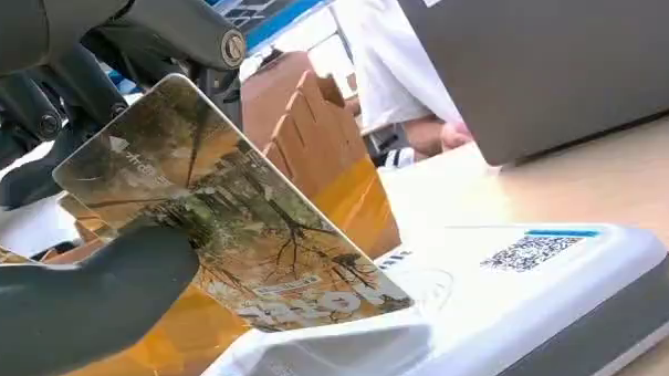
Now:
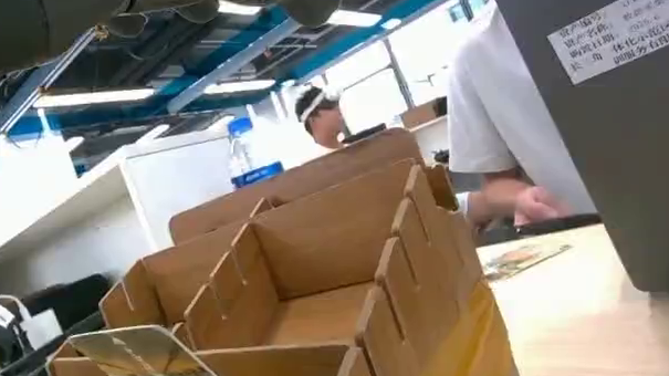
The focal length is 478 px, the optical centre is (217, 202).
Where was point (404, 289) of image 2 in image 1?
[293, 147]
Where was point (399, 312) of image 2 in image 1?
[289, 160]
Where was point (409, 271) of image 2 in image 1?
[298, 137]
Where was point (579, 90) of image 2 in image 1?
[432, 10]
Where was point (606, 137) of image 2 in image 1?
[455, 47]
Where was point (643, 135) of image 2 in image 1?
[478, 42]
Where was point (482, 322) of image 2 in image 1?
[364, 184]
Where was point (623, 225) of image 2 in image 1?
[474, 115]
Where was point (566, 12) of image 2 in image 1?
out of view
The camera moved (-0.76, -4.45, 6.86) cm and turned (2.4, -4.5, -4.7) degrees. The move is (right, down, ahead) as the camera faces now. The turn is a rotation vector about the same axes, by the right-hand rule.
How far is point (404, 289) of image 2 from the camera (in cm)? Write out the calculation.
Same point in image 1: (293, 147)
Lens distortion: small
With the camera's turn undone = (293, 147) rotated by (-2.4, 4.5, 4.7) degrees = (335, 175)
Disparity in y = 175 - 289 = -114 px
Pixels from centre = 175 - 202 = -27 px
Depth = (focal length * move down - pixels from centre * move ahead) / disparity = (478 * (-4.45) - (-27) * 6.86) / (-114) = (-2127.1 - (-185.22)) / (-114) = -1941.88 / (-114) = 17.0 cm
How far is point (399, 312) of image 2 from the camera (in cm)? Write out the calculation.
Same point in image 1: (289, 160)
Lens distortion: small
With the camera's turn undone = (289, 160) rotated by (-2.4, 4.5, 4.7) degrees = (330, 187)
Disparity in y = 187 - 312 = -125 px
Pixels from centre = 187 - 202 = -15 px
Depth = (focal length * move down - pixels from centre * move ahead) / disparity = (478 * (-4.45) - (-15) * 6.86) / (-125) = (-2127.1 - (-102.9)) / (-125) = -2024.2 / (-125) = 16.2 cm
